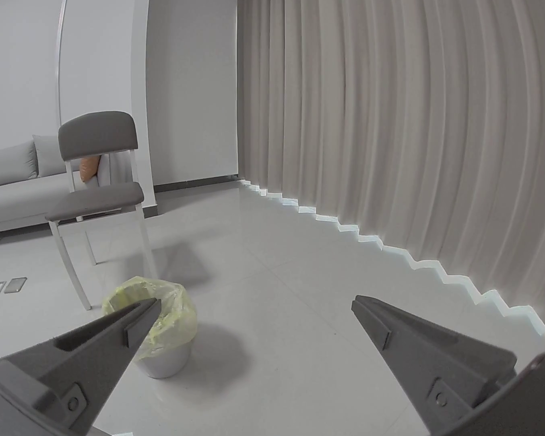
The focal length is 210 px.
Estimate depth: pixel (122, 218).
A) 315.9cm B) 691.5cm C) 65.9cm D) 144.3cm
C)
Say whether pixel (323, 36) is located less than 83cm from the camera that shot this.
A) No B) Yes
A)
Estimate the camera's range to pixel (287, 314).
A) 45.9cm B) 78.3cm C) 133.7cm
B)
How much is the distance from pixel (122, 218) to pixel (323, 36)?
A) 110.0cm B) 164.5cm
B)
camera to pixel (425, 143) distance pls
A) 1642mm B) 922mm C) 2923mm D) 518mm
B)
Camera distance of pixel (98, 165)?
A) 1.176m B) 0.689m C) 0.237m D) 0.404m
A)
